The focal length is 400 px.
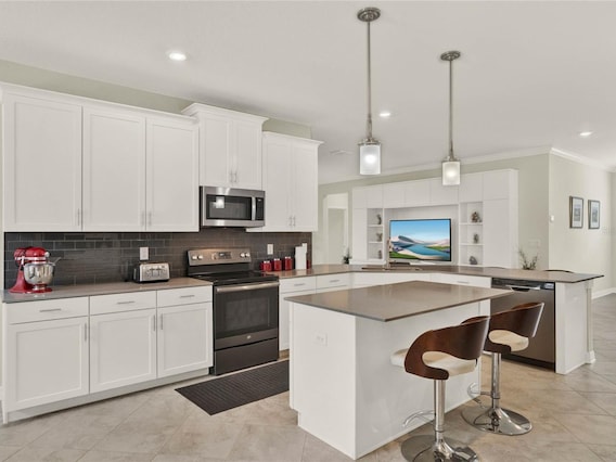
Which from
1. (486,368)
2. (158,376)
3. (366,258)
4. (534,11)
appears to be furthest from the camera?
(366,258)

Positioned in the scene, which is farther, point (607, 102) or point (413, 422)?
point (607, 102)

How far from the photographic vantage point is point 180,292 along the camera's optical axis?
349cm

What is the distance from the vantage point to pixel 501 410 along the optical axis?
2936 mm

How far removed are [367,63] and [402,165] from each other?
5.05 metres

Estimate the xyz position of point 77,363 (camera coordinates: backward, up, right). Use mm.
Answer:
(-2956, -996, -1728)

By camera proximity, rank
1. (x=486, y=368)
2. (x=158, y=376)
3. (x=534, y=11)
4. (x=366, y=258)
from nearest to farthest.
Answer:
(x=534, y=11) → (x=158, y=376) → (x=486, y=368) → (x=366, y=258)

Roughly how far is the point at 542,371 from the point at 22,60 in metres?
5.36

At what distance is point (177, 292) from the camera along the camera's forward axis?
137 inches

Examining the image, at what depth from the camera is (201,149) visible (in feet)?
13.0

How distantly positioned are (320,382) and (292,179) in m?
2.72

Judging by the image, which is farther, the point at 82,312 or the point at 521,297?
the point at 521,297

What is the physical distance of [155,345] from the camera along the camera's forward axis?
10.9 feet

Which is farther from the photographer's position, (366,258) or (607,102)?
(366,258)

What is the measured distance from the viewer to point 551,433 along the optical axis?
2731 millimetres

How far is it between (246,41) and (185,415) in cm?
277

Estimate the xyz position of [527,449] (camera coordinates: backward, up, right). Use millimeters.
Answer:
(-2520, -1342, 1345)

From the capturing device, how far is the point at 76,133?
3223mm

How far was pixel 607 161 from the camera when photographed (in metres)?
7.87

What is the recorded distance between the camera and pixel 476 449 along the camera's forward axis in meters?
2.51

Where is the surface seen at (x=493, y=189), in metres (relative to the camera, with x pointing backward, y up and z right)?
(-6.72, 0.69, 3.05)

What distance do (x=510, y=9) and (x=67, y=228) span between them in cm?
353

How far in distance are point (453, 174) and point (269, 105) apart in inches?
84.5
